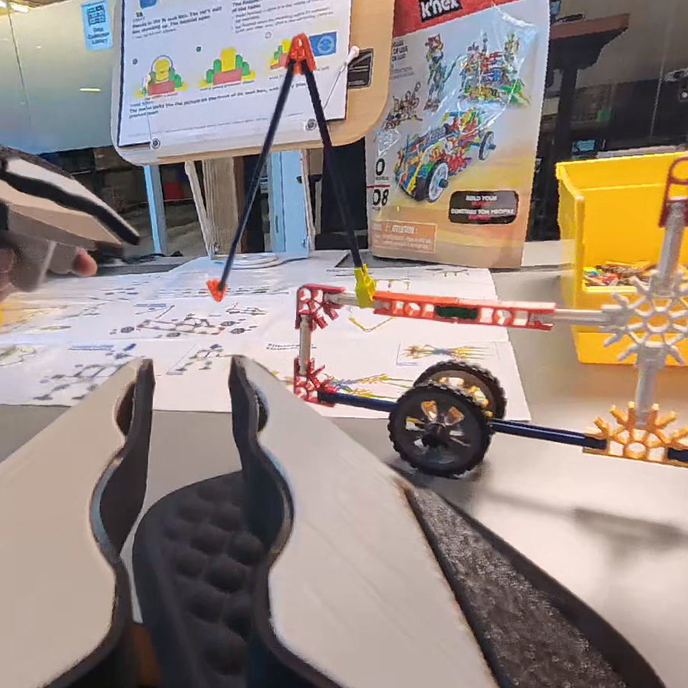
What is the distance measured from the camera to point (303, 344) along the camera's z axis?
318 millimetres

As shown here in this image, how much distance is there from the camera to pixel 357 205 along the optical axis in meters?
2.591

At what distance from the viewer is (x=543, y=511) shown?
10.87 inches

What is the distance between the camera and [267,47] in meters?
0.752

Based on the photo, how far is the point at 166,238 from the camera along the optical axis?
4.464m

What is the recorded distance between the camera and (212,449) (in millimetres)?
330

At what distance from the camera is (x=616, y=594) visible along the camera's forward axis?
0.743 feet

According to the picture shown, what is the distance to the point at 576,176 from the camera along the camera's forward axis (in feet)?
2.180
